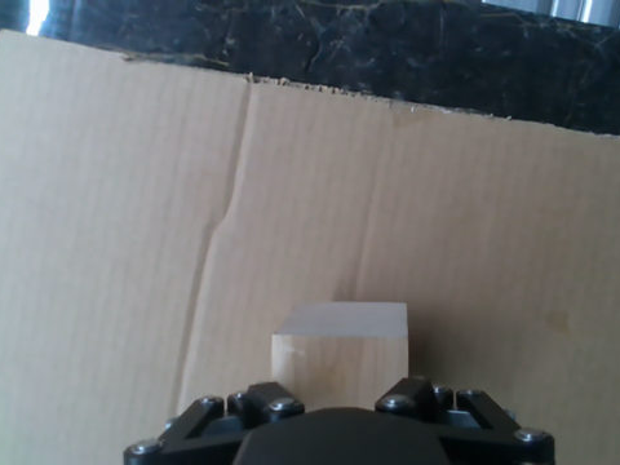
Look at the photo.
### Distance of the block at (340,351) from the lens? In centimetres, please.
Its depth is about 18.9 cm.

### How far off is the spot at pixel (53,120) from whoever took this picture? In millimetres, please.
341 mm or so.

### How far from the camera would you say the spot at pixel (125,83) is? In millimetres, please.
The depth is 337 mm.

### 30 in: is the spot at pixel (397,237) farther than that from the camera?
No

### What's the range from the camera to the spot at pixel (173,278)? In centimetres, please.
Looks like 33.5 cm.

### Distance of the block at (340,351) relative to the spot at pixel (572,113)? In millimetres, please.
Roughly 210 mm.

